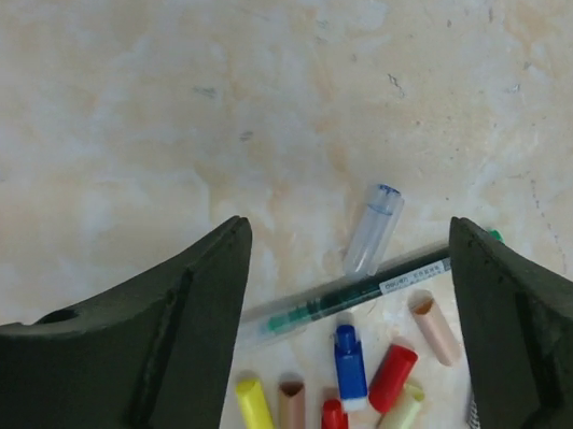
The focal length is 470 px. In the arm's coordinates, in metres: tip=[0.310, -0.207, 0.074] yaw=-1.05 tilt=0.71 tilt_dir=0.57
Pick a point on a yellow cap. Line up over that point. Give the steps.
Yellow cap: pixel (251, 396)
Going straight down, the gripper lands at: (355, 192)
Offset right in the picture: about -0.048 m
Offset up in the picture: about -0.095 m
Picture right, in the arm's axes = (cos(yaw), sin(yaw)) = (cos(-1.05), sin(-1.05)) = (0.498, -0.867)
Picture up, in the arm's axes = (-sin(yaw), cos(yaw)) = (0.867, 0.498)
Move = offset right * picture right + offset up * picture up = -0.048 * (0.498, -0.867) + (-0.095) * (0.867, 0.498) = (-0.106, -0.006) m
New position = tip + move = (0.310, -0.207) + (-0.106, -0.006) = (0.204, -0.213) m
Length of the move = sqrt((-0.106)^2 + (-0.006)^2) = 0.106 m
Lined up before moving (within 0.02 m)? 0.106 >= 0.02, so no
